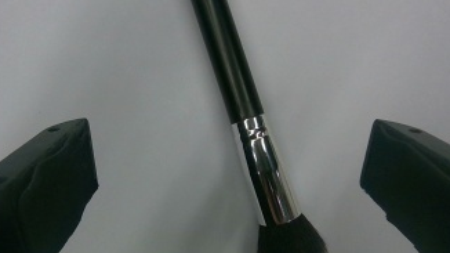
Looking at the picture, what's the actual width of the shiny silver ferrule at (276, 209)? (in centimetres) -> 1.7 centimetres
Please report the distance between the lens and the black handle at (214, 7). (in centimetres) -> 14.0 centimetres
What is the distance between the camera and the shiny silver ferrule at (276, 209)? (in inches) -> 5.5 inches
